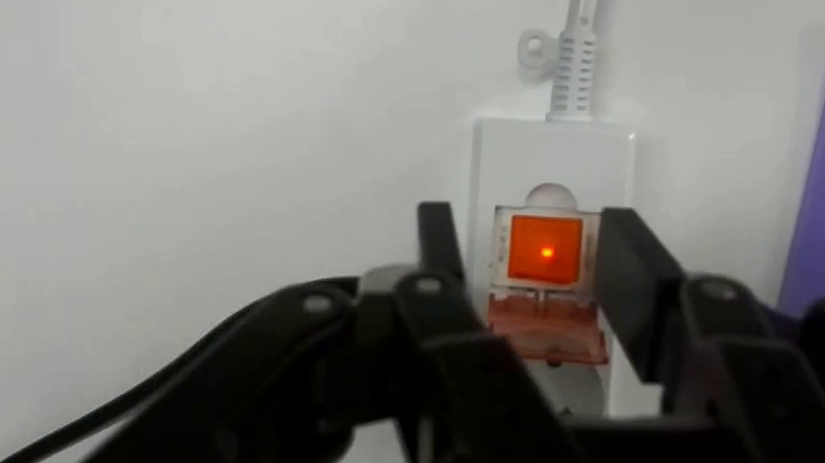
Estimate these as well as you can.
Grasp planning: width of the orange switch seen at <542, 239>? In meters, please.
0.021m
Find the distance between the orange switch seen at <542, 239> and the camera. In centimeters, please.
23.2cm
